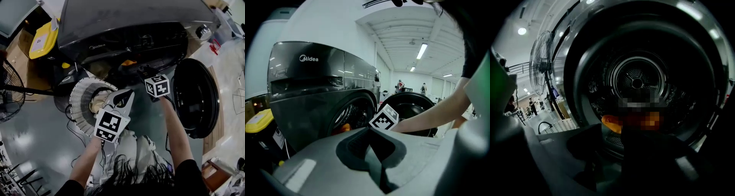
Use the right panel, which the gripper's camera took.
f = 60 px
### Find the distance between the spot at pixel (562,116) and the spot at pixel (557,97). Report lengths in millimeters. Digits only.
863

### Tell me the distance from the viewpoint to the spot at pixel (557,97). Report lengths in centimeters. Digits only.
110.9

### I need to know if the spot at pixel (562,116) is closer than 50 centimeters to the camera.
no

